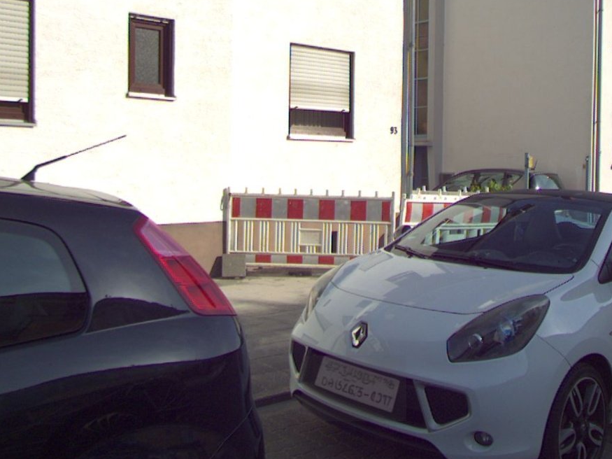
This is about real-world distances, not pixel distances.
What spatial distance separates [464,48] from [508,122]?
7.67ft

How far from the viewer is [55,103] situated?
295 inches

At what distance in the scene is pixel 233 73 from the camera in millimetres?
9063

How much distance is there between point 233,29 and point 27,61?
277cm

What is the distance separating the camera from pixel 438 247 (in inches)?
165

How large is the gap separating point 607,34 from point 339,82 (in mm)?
8708

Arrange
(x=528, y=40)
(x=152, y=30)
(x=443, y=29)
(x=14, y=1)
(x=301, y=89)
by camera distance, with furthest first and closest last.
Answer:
(x=443, y=29) > (x=528, y=40) > (x=301, y=89) > (x=152, y=30) > (x=14, y=1)

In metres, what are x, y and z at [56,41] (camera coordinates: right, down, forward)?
(-2.70, -1.96, 7.43)

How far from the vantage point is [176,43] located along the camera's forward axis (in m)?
8.28

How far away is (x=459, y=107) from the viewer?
715 inches

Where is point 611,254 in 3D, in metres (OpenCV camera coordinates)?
(2.00, 0.16, 4.55)

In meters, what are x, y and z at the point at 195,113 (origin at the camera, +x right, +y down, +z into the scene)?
(-1.36, -1.38, 8.51)

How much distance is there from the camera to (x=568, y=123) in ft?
52.1

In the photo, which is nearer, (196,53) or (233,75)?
(196,53)

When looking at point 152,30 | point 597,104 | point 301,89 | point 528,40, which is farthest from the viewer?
point 528,40

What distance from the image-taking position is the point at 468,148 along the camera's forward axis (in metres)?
18.0

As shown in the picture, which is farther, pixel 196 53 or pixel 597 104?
pixel 597 104

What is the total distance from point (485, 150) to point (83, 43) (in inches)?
483

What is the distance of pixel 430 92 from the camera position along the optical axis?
18336mm

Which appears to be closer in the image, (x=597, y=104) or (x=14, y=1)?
(x=14, y=1)

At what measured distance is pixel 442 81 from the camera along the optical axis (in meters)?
18.4

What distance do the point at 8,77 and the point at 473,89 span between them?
516 inches

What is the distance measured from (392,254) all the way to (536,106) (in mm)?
13574
